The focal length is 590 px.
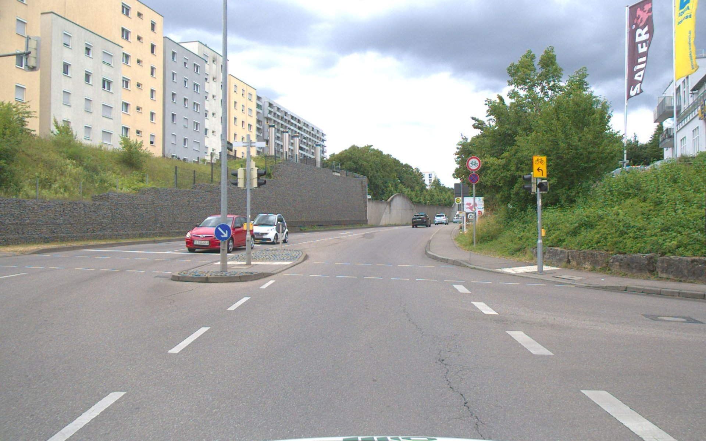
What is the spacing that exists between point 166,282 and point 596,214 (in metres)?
13.7

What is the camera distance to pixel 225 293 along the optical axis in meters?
11.3

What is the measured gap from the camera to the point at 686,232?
16.3 meters

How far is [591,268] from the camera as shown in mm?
17738

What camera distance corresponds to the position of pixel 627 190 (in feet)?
64.7

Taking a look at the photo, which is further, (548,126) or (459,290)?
(548,126)

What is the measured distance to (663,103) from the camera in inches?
2621

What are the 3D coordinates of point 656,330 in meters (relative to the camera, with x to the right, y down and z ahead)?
(4.30, 1.57, 8.57)

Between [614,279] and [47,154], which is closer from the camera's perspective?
[614,279]

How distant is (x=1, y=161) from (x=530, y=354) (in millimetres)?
24961

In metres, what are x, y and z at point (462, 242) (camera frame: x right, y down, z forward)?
(4.88, 1.15, 27.94)

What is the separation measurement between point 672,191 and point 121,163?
31493 millimetres

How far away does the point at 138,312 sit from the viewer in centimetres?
913

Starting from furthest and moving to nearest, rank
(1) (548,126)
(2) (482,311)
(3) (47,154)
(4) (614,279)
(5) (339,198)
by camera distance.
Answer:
(5) (339,198)
(3) (47,154)
(1) (548,126)
(4) (614,279)
(2) (482,311)

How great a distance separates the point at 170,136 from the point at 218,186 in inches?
1564

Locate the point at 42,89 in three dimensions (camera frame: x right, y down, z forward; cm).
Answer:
(-2916, -1121, 5467)

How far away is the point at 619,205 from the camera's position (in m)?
19.0

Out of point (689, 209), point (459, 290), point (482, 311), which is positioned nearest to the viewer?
point (482, 311)

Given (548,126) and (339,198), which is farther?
(339,198)

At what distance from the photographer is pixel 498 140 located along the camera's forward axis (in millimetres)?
30661

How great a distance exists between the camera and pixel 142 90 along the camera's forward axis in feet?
228

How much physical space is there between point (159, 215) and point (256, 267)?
1980 centimetres

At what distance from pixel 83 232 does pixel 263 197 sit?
72.2 ft
